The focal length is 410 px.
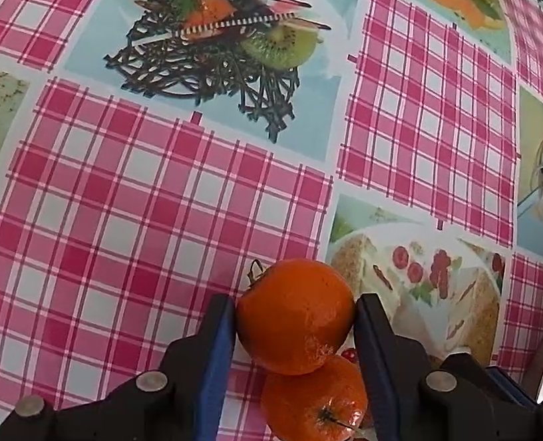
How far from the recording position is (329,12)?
0.19 meters

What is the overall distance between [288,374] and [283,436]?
0.089ft

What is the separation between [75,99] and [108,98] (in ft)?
0.04

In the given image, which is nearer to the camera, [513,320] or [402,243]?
[402,243]

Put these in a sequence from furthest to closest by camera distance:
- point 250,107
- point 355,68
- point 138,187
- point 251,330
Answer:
point 355,68
point 250,107
point 138,187
point 251,330

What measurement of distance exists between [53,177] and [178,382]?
92 mm

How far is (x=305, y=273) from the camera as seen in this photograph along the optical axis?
11.8 cm

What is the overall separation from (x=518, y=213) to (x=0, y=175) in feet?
0.87

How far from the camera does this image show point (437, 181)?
0.20 metres

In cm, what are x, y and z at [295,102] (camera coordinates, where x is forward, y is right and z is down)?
(17.2, 1.0, -5.1)

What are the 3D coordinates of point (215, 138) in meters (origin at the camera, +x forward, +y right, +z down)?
(0.156, -0.022, -0.032)

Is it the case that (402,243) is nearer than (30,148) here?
No

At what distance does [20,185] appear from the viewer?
127 mm

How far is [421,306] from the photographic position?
17.9cm

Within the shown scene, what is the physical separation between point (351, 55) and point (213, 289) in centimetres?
12.8

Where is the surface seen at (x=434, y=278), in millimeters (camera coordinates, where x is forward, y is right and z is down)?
(184, 78, 29)

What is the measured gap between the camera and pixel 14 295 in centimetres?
12.1

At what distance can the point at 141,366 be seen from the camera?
13.4 centimetres

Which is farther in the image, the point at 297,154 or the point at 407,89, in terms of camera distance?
the point at 407,89

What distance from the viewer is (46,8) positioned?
13.7cm

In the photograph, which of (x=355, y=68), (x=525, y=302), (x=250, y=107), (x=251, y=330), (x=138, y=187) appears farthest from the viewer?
(x=525, y=302)

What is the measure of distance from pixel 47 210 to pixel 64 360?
53 millimetres

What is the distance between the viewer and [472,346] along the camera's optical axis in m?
0.19
